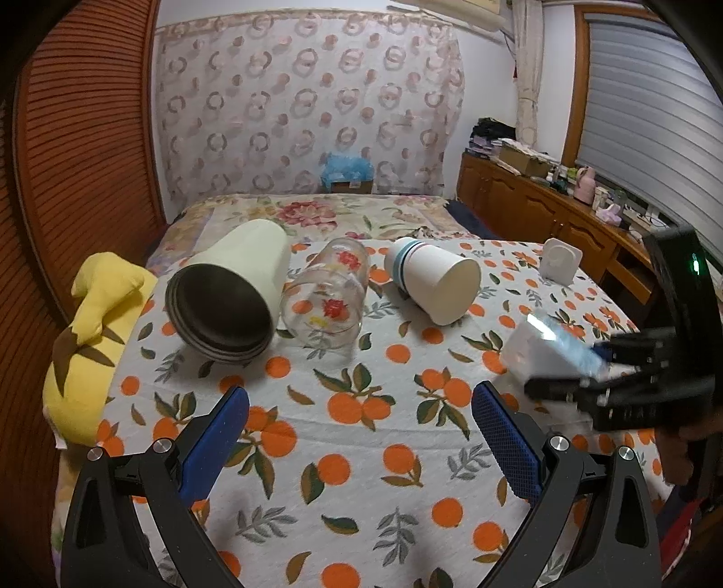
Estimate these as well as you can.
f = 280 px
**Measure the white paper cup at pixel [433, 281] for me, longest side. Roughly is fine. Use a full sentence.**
Based on the photo, the length of the white paper cup at pixel [433, 281] is estimated at 10 cm.

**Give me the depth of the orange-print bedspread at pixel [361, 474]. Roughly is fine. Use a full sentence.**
Measured from the camera, the orange-print bedspread at pixel [361, 474] is 15 cm away.

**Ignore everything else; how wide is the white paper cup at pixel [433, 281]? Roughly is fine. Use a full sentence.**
The true width of the white paper cup at pixel [433, 281] is 6 cm.

